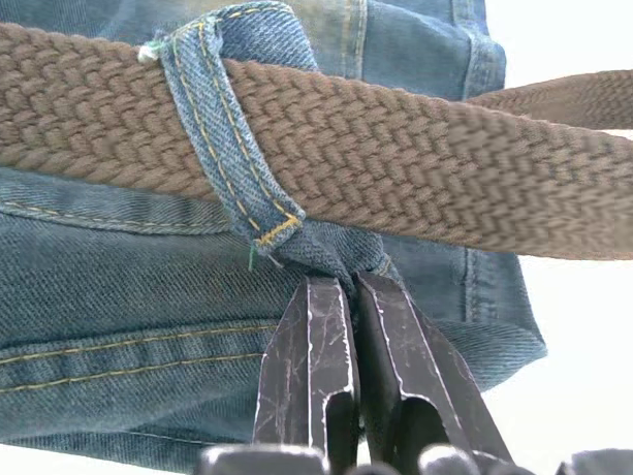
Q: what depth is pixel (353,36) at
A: 0.171 metres.
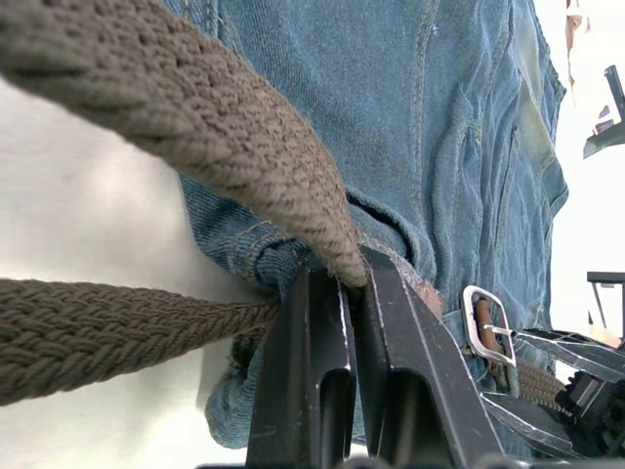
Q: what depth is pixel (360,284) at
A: 0.075 metres.
